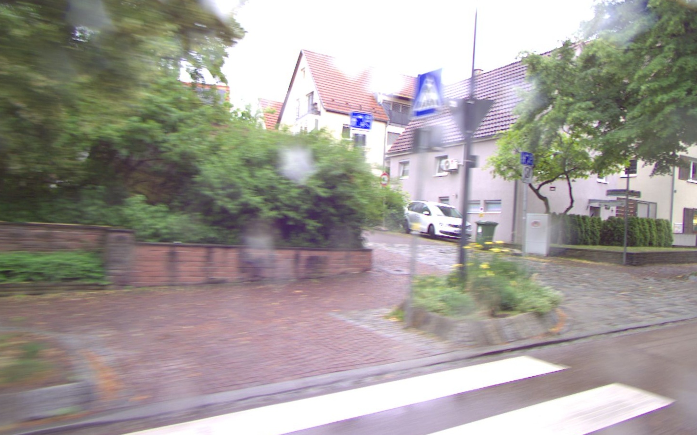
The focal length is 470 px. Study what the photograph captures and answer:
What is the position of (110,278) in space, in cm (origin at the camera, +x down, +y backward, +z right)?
(102, -789, -413)

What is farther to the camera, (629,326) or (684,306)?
(684,306)

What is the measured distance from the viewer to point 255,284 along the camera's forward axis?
360 inches

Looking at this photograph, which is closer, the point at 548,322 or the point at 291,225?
the point at 548,322

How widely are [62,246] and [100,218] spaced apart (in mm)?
921

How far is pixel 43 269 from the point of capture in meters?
7.44

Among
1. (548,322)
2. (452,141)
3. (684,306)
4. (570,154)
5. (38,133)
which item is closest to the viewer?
(548,322)

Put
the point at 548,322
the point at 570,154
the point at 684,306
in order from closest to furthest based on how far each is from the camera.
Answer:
the point at 548,322 → the point at 684,306 → the point at 570,154

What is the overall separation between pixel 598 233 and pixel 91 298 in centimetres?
2209

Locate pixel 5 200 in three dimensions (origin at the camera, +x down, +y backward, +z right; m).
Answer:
(-0.33, -8.76, -6.74)

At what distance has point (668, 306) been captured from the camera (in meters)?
9.11

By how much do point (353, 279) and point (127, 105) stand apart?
254 inches

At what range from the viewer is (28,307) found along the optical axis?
21.9ft

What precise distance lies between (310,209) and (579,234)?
16081mm

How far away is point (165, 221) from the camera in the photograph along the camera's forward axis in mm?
8789

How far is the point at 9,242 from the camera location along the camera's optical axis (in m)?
7.78

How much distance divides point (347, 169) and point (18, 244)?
21.8 feet

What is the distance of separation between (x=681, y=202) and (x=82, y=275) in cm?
3301

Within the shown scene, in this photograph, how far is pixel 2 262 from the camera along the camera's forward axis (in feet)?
23.6

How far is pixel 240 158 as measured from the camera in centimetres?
972

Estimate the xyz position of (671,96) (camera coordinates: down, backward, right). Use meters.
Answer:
(-2.86, -12.27, 7.88)

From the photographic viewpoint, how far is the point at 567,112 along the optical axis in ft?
47.6

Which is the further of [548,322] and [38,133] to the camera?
[38,133]
